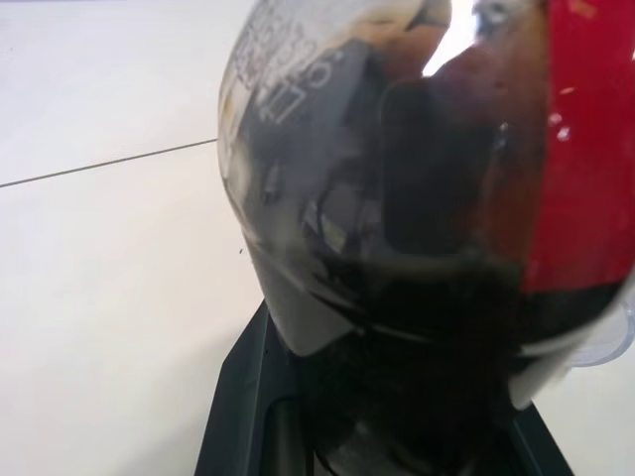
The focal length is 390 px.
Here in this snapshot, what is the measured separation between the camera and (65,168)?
22.7 centimetres

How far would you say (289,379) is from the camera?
0.066m

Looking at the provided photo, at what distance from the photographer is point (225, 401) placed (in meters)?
0.065

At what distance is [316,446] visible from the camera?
0.067m

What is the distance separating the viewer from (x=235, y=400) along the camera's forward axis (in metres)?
0.064

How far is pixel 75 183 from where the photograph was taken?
0.218m
